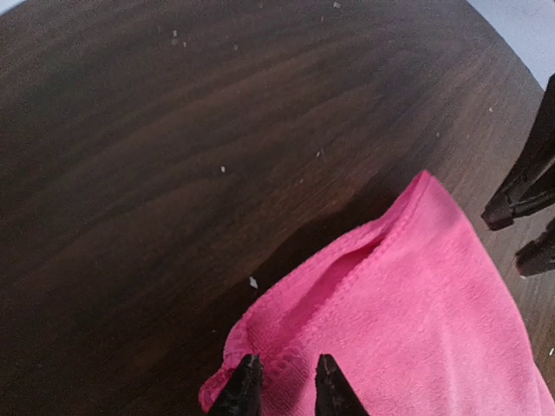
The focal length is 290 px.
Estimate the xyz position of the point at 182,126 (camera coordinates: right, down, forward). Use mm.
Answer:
(-50, -45, 133)

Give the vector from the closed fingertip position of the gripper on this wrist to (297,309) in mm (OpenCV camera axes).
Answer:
(4, -16, 18)

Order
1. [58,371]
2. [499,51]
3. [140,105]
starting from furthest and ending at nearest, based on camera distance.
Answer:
[499,51], [140,105], [58,371]

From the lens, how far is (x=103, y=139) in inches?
4.71

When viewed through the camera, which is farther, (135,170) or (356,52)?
(356,52)

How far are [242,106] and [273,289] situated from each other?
0.09m

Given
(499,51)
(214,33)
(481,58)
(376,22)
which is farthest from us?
(499,51)

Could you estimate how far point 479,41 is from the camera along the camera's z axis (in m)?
0.27

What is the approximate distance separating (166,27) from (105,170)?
10.3 cm

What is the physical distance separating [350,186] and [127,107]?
0.12m

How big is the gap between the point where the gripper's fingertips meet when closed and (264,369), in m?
0.01

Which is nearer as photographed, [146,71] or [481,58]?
[146,71]

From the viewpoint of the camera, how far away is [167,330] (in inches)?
4.19

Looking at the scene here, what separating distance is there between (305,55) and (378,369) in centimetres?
18.2

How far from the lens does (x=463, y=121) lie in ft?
0.65

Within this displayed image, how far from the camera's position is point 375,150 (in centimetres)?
16.0

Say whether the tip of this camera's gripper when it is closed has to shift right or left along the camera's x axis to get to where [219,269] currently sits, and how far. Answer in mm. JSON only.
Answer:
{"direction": "left", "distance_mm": 28}

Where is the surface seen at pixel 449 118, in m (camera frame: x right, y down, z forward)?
(0.127, -0.076, 0.192)

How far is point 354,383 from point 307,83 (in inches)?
6.29

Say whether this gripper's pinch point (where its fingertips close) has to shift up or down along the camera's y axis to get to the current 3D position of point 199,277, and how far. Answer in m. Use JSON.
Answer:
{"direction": "up", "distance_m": 0.028}

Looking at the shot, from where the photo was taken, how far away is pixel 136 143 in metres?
0.12

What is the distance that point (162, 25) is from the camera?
0.484 feet

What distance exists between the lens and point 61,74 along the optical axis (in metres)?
0.12

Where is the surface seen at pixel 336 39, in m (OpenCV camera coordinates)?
(0.038, -0.128, 0.182)

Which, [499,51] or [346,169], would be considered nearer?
[346,169]

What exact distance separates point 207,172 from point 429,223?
4.40 inches

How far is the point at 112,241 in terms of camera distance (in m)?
0.11
